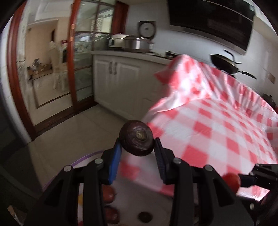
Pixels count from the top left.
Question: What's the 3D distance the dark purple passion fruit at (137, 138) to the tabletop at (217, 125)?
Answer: ~30.8 cm.

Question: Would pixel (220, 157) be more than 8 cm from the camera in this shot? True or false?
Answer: True.

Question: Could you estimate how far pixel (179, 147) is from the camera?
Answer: ~19.2 cm.

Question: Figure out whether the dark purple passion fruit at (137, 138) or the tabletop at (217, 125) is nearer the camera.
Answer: The dark purple passion fruit.

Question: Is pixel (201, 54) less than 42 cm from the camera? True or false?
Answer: False.

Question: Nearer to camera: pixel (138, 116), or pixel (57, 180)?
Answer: Pixel (57, 180).

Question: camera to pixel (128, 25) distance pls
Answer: ~116.4 cm.

